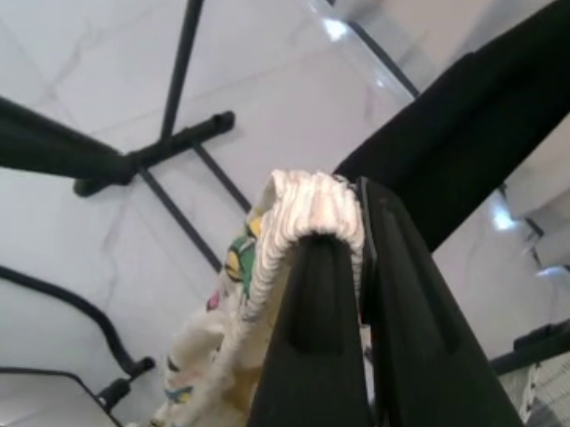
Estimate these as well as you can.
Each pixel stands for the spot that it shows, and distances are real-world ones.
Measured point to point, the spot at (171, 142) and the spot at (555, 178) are 1.0 m apart.
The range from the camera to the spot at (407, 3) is 1.5 m.
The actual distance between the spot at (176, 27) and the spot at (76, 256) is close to 0.7 m.
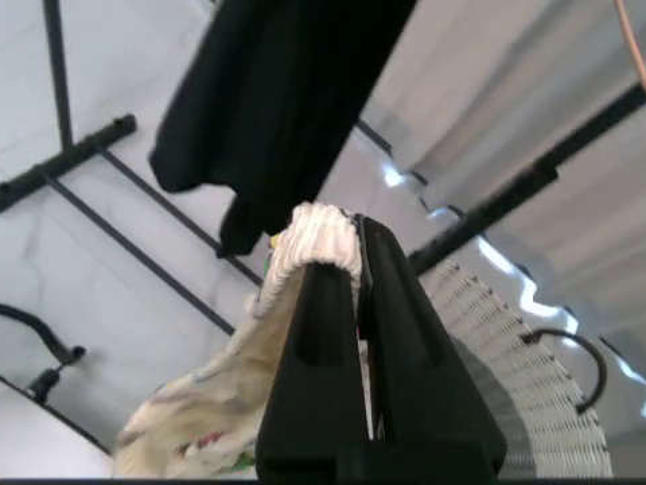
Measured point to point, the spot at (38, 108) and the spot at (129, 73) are 0.3 m apart.
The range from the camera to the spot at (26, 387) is 0.8 m.
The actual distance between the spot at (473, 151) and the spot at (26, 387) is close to 1.2 m.
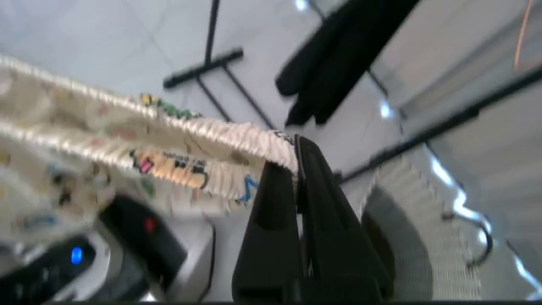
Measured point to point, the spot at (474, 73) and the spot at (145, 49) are 1.4 m apart.
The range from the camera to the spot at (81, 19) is 1.1 m.
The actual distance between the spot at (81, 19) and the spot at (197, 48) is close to 0.5 m.
